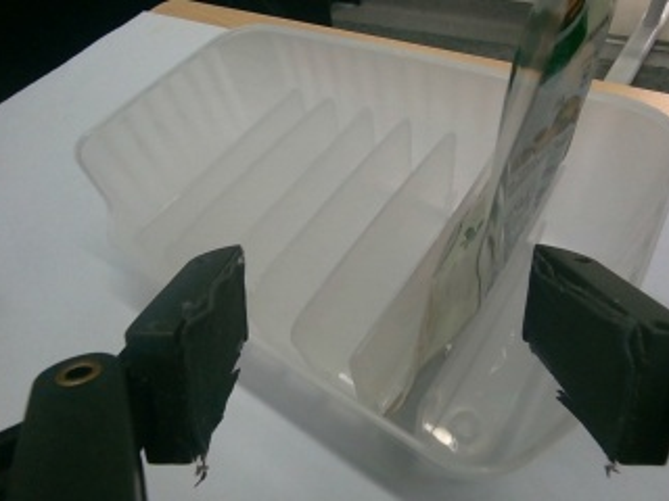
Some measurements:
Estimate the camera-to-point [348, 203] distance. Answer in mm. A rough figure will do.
224 millimetres.

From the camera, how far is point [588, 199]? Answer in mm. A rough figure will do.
205 millimetres.

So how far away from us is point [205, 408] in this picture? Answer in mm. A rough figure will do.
75 millimetres.

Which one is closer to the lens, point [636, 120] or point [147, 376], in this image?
Point [147, 376].

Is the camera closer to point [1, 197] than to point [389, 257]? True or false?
False.

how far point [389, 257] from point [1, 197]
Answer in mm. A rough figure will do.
318 millimetres.

